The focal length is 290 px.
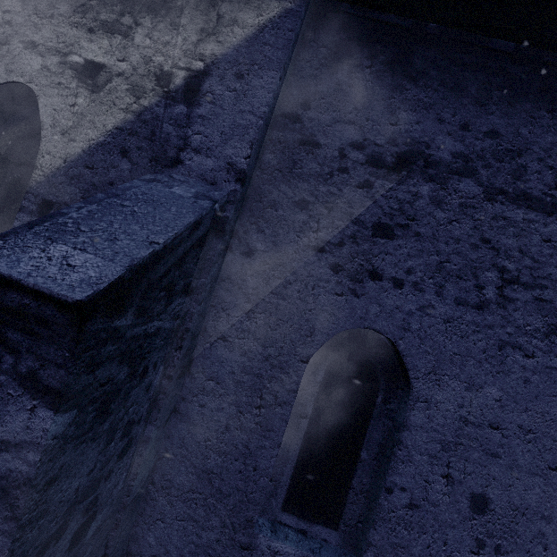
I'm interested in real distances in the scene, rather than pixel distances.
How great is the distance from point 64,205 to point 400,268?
126 inches

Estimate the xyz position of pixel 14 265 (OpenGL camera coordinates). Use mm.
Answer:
(-1204, 61, -1292)

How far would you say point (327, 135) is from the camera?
9.52ft

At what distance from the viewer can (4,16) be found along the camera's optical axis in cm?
283

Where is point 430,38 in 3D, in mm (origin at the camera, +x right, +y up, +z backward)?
(1539, 2429, -2922)

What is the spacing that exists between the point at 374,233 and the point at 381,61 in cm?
179

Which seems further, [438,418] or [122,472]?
[438,418]

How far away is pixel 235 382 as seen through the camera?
276 cm

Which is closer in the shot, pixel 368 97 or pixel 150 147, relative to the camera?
pixel 150 147

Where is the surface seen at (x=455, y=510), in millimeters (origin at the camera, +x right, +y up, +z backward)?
(1572, -2066, -2558)

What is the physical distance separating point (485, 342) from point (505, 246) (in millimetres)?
926

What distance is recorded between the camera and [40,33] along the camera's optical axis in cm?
279

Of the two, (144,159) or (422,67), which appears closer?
(144,159)

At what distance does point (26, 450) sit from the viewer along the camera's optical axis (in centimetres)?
127

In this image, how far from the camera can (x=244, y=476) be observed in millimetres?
2683

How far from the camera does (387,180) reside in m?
2.83

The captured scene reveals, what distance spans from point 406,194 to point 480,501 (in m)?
2.86

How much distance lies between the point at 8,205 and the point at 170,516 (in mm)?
3573

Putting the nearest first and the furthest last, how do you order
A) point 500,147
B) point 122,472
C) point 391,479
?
point 122,472 → point 391,479 → point 500,147

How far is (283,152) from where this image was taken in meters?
2.91

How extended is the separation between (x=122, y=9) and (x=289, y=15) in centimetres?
163

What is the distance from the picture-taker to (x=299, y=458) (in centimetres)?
286

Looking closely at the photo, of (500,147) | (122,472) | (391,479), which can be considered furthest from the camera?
(500,147)
